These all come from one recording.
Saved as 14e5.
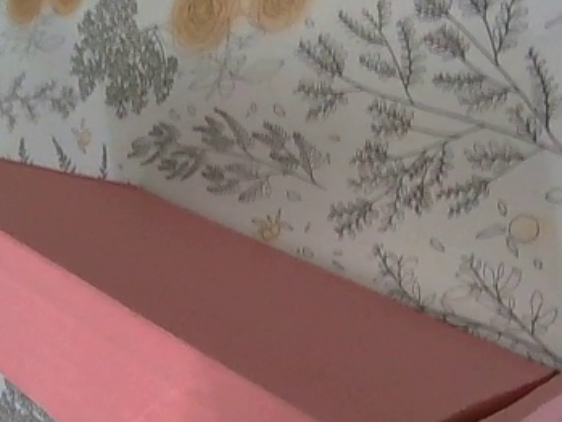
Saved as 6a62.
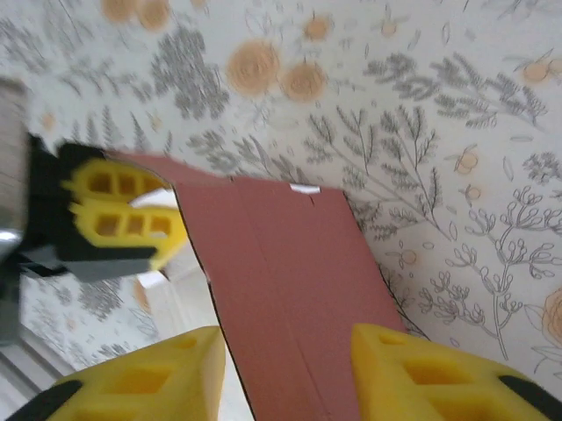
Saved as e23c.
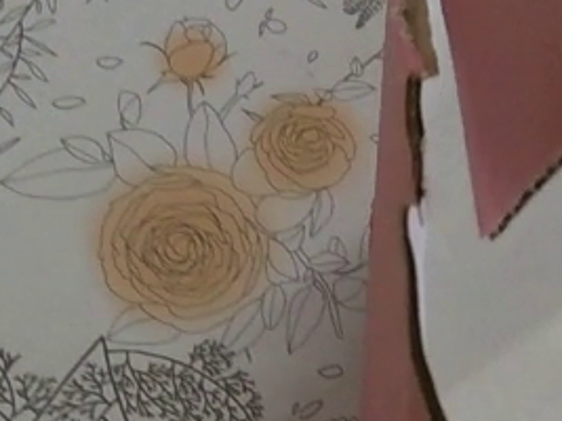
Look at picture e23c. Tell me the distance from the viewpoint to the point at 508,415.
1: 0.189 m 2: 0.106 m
1
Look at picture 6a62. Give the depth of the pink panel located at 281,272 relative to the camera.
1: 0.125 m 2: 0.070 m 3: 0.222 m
1
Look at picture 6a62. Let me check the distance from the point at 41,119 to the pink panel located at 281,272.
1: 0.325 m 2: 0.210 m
1
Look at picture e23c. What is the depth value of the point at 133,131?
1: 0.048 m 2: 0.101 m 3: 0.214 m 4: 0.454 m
3
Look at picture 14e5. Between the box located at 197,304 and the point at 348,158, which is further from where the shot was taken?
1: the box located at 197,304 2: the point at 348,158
2
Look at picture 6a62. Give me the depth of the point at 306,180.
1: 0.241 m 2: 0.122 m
1
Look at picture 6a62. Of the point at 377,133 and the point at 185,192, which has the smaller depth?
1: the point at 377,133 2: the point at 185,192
2
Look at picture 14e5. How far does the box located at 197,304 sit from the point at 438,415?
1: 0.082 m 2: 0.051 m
2
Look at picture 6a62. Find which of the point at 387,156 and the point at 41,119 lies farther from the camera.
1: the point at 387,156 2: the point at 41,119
2
